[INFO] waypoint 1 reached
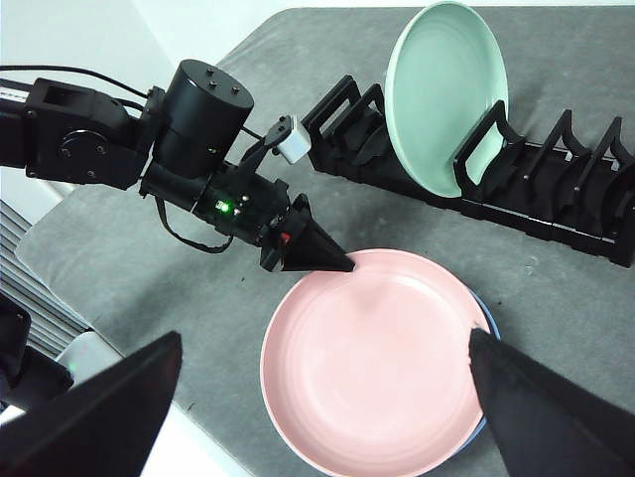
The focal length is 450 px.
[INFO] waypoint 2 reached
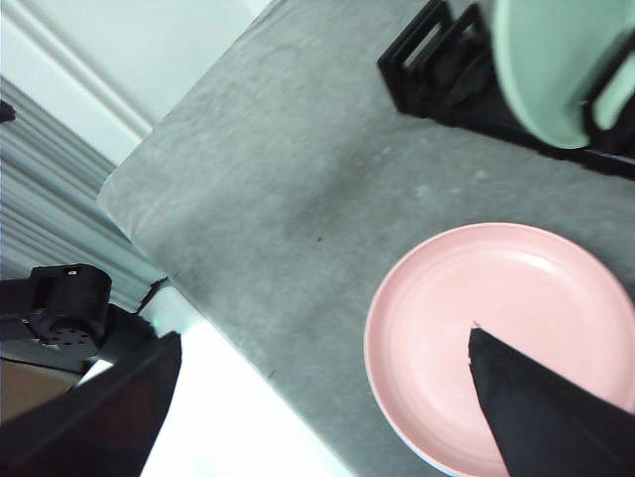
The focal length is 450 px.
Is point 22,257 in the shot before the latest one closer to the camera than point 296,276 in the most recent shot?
Nope
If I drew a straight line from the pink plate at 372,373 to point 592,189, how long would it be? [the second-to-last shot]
~28.7 centimeters
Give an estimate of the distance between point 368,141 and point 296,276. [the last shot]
~19.5 centimeters
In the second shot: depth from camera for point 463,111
~49.0 centimeters
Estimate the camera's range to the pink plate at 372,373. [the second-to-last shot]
~42.1 centimeters
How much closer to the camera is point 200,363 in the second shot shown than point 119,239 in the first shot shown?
19.4 centimeters
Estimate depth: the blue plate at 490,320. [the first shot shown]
~40.1 centimeters
